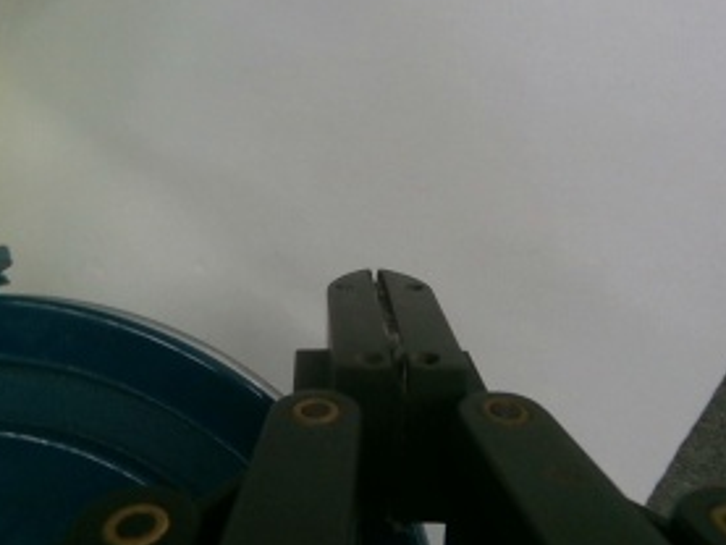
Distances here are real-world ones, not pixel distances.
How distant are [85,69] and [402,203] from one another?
0.101m

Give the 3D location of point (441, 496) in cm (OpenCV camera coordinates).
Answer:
(1.1, 3.1, 8.0)

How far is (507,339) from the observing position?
0.169 meters

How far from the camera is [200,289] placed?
16.0 centimetres

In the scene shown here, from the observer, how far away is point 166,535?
0.053m

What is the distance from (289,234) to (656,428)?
121mm

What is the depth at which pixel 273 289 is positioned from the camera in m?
0.163

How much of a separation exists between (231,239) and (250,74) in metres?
0.050

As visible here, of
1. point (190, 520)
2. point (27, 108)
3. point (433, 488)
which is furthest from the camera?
point (27, 108)

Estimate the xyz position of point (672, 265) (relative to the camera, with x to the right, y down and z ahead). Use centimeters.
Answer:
(9.4, -0.2, 17.9)

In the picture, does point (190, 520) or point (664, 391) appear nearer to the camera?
point (190, 520)

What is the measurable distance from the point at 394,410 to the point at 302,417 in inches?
0.58

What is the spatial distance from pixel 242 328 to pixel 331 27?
0.095 meters

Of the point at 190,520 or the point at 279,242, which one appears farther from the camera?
the point at 279,242

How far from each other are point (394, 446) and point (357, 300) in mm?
33

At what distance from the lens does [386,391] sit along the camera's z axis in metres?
0.080

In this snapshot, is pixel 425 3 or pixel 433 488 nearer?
pixel 433 488

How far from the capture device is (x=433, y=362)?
84 millimetres

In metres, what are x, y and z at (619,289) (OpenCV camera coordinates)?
(0.077, 0.005, 0.176)

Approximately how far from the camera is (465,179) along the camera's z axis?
6.85 inches

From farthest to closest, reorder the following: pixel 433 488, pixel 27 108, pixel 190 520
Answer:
pixel 27 108
pixel 433 488
pixel 190 520

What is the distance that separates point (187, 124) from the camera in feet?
0.542

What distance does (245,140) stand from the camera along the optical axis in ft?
0.548
